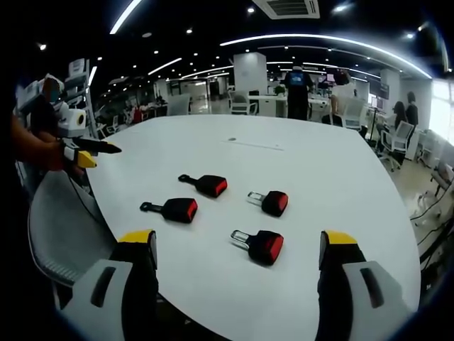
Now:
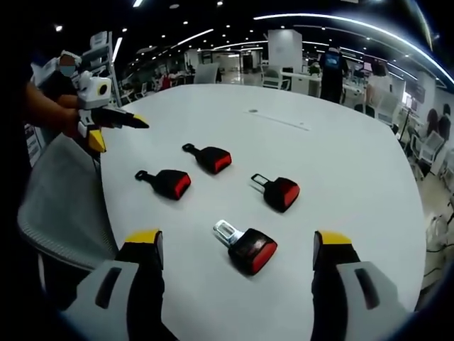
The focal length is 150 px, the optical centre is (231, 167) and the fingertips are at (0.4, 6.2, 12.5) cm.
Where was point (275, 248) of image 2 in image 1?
[282, 241]
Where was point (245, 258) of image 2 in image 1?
[264, 250]
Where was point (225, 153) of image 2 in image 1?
[221, 179]
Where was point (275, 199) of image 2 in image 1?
[271, 208]
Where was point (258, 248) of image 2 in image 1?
[271, 242]
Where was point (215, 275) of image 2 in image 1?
[239, 272]
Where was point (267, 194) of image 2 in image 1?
[264, 205]
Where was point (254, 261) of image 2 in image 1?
[271, 252]
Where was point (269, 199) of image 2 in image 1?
[266, 209]
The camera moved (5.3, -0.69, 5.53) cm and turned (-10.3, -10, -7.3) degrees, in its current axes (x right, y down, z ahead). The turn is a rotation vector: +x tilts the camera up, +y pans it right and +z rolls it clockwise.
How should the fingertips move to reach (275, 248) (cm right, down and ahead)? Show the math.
In image 1: (282, 241)
Lens distortion: too large to triangulate
Estimated depth ≈ 15.8 cm
Right of the camera ≈ 5.4 cm
Down from the camera ≈ 9.9 cm
From the fingertips = (right, down, depth) − fingertips = (5.4, 9.9, 15.8) − (0.4, 6.2, 12.5) = (5.0, 3.7, 3.3) cm
Would the fingertips close on that exact spot? no
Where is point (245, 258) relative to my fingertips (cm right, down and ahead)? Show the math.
In image 1: (264, 250)
Lens distortion: large, but it mostly cancels out here
With the camera's turn undone = (264, 250) rotated by (10.3, 10, 7.3) degrees = (280, 226)
Disparity in x = 280 − 245 = 35 px
Pixels from centre = 280 − 231 = 49 px
Depth = (focal length × move right − pixels from centre × move ahead) / disparity = (150 × 5.3 − 49 × 5.53) / 35 = (795 − 270.97) / 35 = 524.03 / 35 = 15.0 cm
Right of the camera ≈ 1.6 cm
Down from the camera ≈ 10.6 cm
From the fingertips = (right, down, depth) − fingertips = (1.6, 10.6, 15.0) − (0.4, 6.2, 12.5) = (1.2, 4.4, 2.5) cm
Would the fingertips close on that exact spot? no
